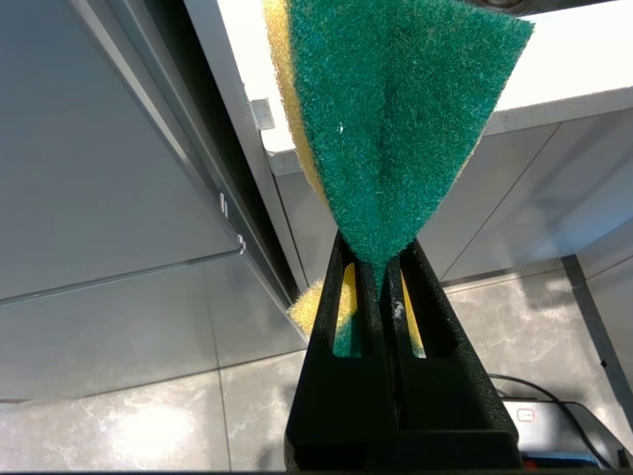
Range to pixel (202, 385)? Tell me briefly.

Seen from the camera, pixel (202, 385) lies at a depth of 1.087 m.

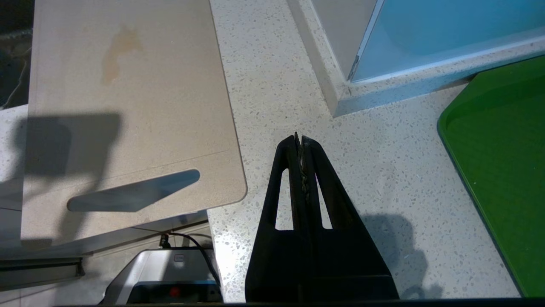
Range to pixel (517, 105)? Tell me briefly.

Seen from the camera, pixel (517, 105) lies at a depth of 0.330 m.

